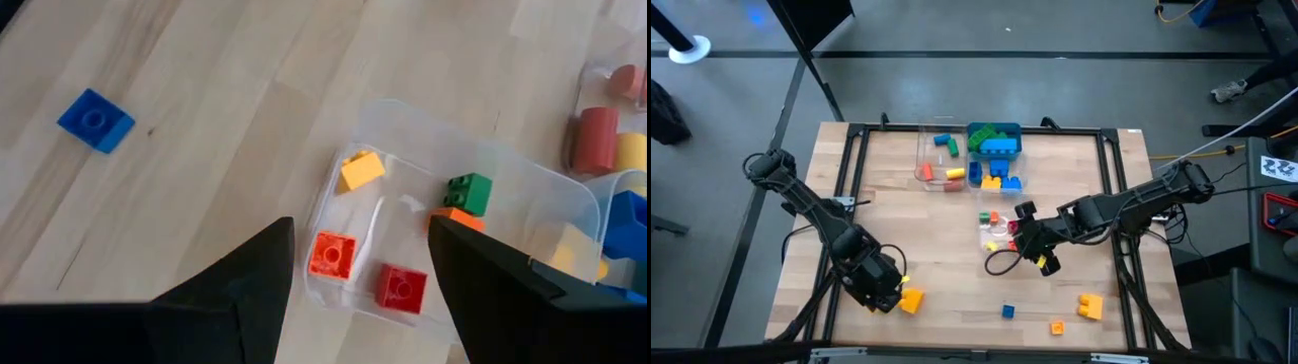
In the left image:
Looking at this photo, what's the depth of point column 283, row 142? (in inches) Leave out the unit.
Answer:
11.3
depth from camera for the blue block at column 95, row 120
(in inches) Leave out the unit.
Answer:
9.4
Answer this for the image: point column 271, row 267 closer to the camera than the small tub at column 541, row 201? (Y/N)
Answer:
Y
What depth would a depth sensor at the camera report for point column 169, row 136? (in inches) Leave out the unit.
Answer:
10.6
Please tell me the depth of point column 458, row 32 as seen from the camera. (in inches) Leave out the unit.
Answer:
13.2
